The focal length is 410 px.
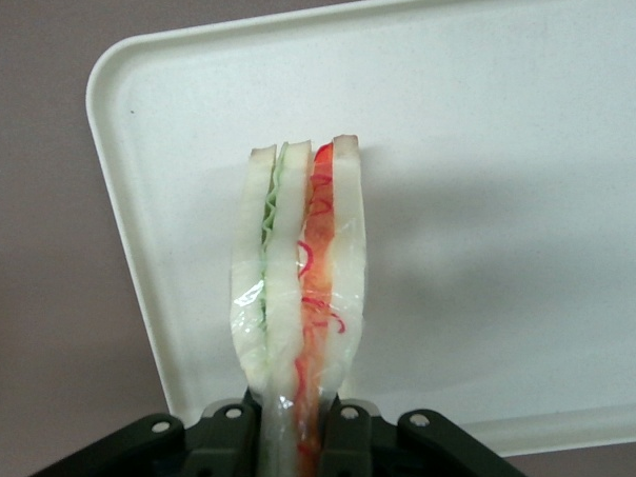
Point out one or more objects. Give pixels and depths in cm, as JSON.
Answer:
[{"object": "tray", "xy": [514, 181], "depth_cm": 22.2}, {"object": "sandwich", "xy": [298, 275], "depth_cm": 12.8}]

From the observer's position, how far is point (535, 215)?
226 millimetres

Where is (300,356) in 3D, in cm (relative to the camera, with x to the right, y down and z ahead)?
(-0.5, 3.5, 12.0)

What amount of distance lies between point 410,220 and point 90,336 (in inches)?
8.10

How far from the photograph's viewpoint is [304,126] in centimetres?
21.7

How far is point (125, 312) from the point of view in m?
0.247

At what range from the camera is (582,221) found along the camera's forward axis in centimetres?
22.6

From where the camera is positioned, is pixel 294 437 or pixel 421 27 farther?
pixel 421 27

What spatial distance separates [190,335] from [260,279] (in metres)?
0.141

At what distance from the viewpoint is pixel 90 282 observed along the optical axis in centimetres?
24.3

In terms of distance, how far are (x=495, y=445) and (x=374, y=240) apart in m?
0.160

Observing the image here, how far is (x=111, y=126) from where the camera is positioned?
0.713ft

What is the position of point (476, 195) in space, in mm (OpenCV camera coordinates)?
(88, -24, 224)

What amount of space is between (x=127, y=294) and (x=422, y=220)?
17.8 centimetres

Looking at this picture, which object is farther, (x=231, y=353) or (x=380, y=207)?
(x=231, y=353)

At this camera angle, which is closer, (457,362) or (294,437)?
(294,437)

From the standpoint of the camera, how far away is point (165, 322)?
244 millimetres

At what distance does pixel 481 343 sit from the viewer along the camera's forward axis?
0.244 meters
